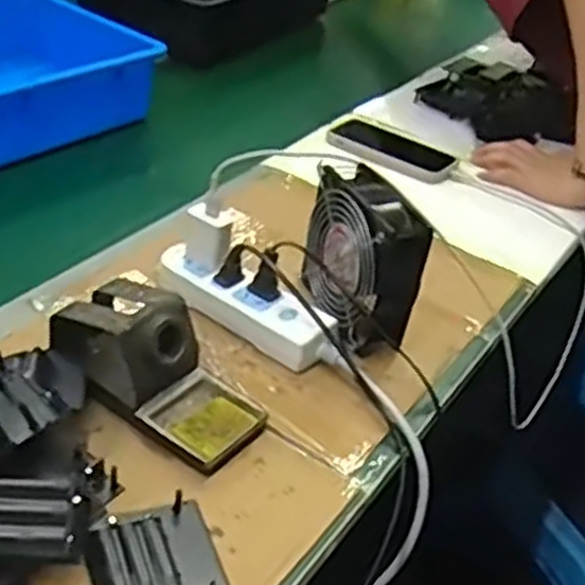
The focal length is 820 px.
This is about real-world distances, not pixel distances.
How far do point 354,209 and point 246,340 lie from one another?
0.139 metres

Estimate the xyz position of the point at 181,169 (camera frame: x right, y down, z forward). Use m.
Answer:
(-0.136, -0.152, 1.009)

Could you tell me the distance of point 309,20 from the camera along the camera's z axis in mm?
1443

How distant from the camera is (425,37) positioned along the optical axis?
1834 millimetres

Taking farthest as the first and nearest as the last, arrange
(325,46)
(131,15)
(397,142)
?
1. (325,46)
2. (131,15)
3. (397,142)

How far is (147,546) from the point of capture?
48.8 cm

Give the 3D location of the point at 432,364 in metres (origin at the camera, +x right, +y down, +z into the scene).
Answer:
(0.118, 0.060, 0.696)

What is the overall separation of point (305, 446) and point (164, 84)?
70.5cm

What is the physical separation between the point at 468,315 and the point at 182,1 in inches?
26.74

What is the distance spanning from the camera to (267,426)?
602mm

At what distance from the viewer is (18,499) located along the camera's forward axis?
1.489 feet

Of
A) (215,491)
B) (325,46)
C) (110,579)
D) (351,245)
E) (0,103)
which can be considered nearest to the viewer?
(110,579)

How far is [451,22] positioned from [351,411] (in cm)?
161.1

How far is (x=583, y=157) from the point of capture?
3.093 ft

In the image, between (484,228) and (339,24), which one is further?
(339,24)

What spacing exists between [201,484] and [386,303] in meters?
0.211

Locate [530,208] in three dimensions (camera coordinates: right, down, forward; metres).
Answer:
(0.263, -0.093, 0.927)

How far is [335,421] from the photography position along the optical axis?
62.2 cm

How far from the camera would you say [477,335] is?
0.735m

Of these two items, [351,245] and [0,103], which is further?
[0,103]

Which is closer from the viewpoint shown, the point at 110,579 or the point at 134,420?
the point at 110,579

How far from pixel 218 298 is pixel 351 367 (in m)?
0.127

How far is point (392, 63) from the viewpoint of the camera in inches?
60.66
